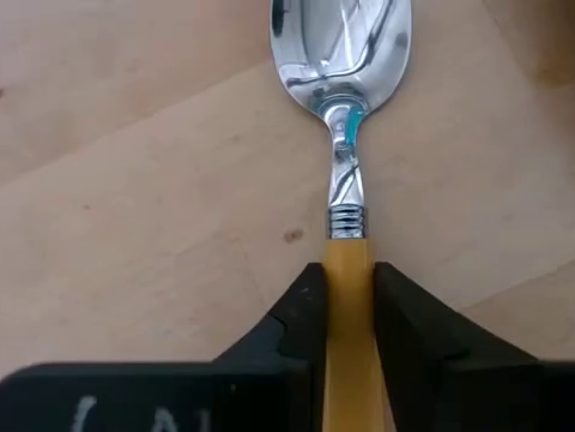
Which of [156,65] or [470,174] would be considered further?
[156,65]

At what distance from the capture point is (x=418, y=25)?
0.353ft

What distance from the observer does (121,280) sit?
4.58 inches

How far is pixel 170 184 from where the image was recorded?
11.7 centimetres

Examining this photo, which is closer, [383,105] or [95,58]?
[383,105]

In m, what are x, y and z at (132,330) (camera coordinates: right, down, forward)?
(-0.045, 0.033, 0.114)

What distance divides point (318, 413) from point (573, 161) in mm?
90

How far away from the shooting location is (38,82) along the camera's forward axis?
0.13 m

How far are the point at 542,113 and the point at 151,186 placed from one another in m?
0.11

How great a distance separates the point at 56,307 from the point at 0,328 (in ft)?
0.06

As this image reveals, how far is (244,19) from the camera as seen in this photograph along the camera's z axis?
119 mm

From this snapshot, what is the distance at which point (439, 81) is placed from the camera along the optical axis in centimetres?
10.5

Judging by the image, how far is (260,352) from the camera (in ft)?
0.20

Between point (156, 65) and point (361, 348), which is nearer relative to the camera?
point (361, 348)

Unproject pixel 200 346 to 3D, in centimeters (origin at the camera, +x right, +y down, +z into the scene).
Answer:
(-2.4, 3.6, 10.9)

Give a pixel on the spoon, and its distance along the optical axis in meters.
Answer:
(343,156), 0.105 meters

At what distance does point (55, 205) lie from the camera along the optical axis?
124 millimetres
